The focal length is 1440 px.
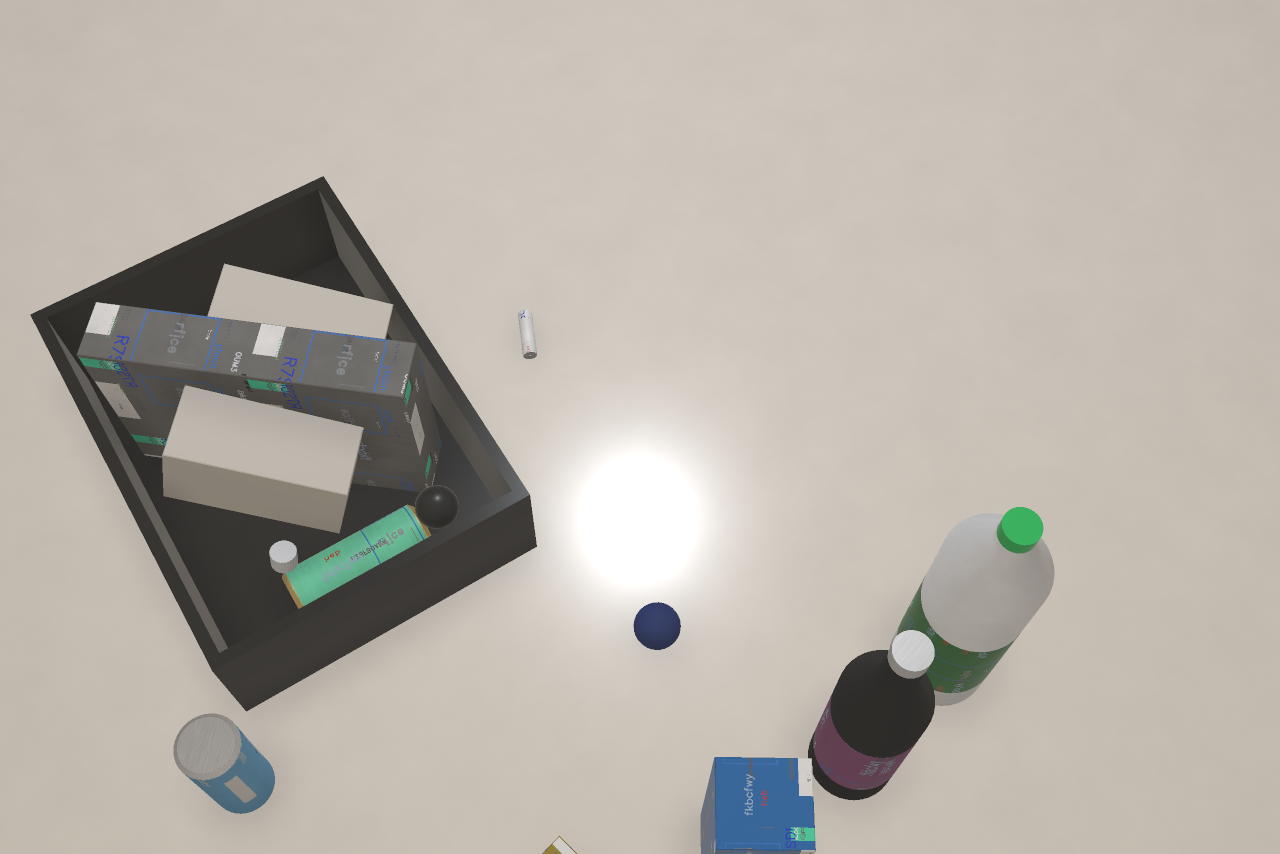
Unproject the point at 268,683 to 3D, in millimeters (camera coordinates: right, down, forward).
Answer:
(-326, 225, 1258)

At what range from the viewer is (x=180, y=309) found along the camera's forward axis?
1421mm

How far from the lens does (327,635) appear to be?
1.247 meters

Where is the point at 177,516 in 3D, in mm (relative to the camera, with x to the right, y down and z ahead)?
(-439, 85, 1362)

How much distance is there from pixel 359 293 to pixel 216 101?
1.013ft

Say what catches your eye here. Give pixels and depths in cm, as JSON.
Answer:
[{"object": "battery", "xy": [527, 334], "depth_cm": 144.4}]

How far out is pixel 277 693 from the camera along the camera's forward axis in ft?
4.224

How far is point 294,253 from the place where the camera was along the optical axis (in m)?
1.451

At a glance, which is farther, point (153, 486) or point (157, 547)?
point (153, 486)

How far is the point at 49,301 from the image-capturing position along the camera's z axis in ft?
4.824

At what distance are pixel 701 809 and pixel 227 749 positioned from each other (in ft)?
1.324

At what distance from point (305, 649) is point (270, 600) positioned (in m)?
0.101

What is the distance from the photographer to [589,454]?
140.0 cm

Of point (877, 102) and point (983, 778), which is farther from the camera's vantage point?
point (877, 102)

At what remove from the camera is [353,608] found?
1232 millimetres

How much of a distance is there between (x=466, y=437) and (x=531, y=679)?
0.754ft

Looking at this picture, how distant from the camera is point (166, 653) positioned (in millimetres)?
1304

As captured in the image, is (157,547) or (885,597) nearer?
(157,547)
